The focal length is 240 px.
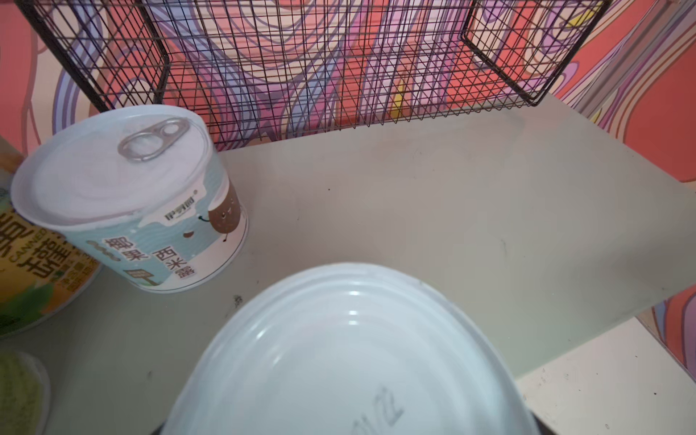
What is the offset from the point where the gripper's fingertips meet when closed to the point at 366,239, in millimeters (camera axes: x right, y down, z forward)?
(12, -35, 70)

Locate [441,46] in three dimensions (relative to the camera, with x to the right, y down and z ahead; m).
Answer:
(0.141, -0.243, 0.378)

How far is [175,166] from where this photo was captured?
111 millimetres

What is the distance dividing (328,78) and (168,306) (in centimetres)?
33.5

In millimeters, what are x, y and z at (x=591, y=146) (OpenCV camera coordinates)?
(230, -60, 233)

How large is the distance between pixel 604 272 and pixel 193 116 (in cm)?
26.4

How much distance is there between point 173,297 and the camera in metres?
0.137

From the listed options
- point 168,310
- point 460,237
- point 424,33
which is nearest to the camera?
point 168,310

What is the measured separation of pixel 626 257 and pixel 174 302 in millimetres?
287

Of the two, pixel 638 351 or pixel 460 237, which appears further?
pixel 638 351

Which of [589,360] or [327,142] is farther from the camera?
[589,360]

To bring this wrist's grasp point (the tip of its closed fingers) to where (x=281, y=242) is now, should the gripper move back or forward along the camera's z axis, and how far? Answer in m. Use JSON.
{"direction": "forward", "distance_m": 0.066}

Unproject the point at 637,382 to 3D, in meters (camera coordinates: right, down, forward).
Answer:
(0.509, 0.281, 0.431)

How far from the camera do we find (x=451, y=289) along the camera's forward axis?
0.147 m

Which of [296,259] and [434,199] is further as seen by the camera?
[434,199]

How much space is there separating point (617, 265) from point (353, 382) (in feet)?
0.648

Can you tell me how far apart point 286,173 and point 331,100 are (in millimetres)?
238

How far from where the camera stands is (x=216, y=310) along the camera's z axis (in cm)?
13.4

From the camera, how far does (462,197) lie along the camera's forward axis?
0.620 ft

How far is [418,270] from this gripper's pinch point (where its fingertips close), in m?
0.075

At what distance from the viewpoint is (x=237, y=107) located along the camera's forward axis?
351 millimetres

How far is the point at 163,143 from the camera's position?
119mm

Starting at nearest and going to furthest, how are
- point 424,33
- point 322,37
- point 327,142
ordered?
point 327,142 → point 322,37 → point 424,33

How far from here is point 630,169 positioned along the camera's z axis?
216 mm

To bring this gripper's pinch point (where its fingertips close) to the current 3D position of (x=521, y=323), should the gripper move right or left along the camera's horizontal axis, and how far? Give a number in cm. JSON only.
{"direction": "right", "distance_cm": 9.7}

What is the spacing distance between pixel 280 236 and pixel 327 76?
0.285 m

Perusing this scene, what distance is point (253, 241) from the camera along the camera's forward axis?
0.159m
